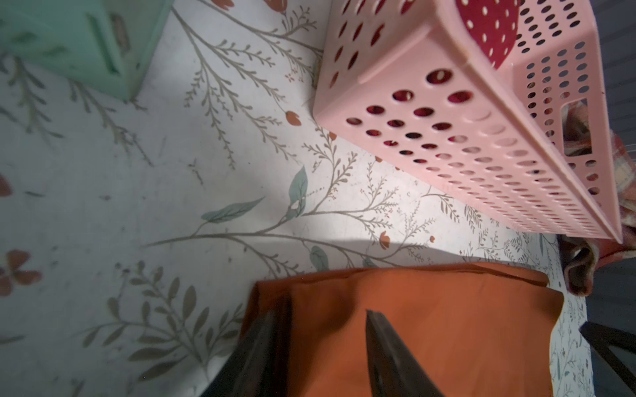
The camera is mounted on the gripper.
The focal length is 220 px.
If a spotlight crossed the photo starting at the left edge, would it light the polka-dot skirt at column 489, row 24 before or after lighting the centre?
After.
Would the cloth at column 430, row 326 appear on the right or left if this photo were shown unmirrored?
Right.
